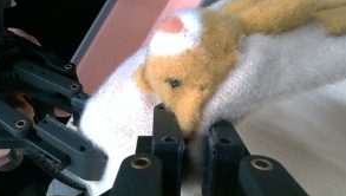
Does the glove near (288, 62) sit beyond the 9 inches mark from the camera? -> no
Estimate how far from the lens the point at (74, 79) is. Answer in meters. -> 0.18 meters
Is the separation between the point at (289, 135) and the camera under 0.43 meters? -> yes
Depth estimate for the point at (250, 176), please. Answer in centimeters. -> 6 centimeters
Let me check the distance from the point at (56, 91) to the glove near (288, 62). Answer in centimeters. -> 14 centimeters
